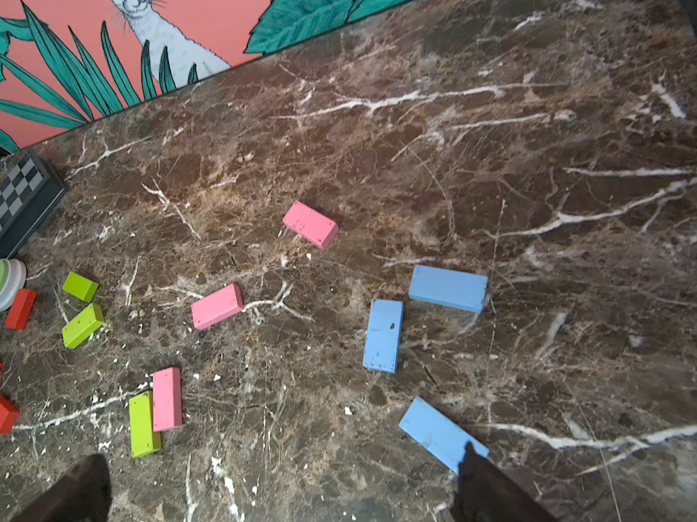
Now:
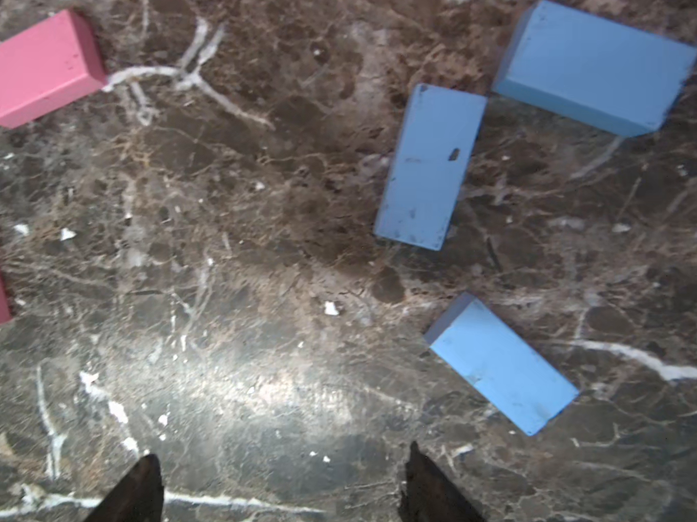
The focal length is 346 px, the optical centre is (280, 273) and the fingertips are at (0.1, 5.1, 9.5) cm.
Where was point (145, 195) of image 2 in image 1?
[255, 356]
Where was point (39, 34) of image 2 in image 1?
[220, 292]
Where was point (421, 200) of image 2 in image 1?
[381, 347]
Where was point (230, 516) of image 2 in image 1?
out of view
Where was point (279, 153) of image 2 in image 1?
[317, 332]
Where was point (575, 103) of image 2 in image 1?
[442, 300]
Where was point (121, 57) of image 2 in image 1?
[250, 298]
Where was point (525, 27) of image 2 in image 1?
[412, 274]
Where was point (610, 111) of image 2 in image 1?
[458, 302]
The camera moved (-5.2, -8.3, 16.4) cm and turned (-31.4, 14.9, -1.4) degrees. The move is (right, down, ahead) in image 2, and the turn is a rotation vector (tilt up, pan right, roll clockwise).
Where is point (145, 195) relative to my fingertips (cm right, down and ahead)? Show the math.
In image 1: (255, 356)
Lens distortion: small, but non-square pixels can throw off triangulation
Estimated depth ≈ 17.9 cm
Right of the camera ≈ -7.0 cm
Down from the camera ≈ -3.8 cm
From the fingertips = (right, down, depth) − fingertips = (-7.0, -3.8, 17.9) − (0.1, 5.1, 9.5) = (-7.1, -8.9, 8.4) cm
Would closing now pinch that exact spot? no
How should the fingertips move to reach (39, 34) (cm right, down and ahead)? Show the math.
In image 1: (220, 292)
Lens distortion: small
With the camera's turn undone = (220, 292) rotated by (31.4, -14.9, 1.4) degrees = (104, 74)
Parallax in x = 104 − 39 = 65 px
Pixels from centre = 104 − 280 = -176 px
Depth = (focal length × move right − pixels from centre × move ahead) ÷ parallax = (346 × (-5.2) − (-176) × 16.4) ÷ 65 = (-1799.2 − (-2886.4)) ÷ 65 = 1087.2 ÷ 65 = 16.7 cm
Right of the camera ≈ -11.6 cm
Down from the camera ≈ -10.8 cm
From the fingertips = (right, down, depth) − fingertips = (-11.6, -10.8, 16.7) − (0.1, 5.1, 9.5) = (-11.7, -15.9, 7.2) cm
Would closing now pinch that exact spot? no
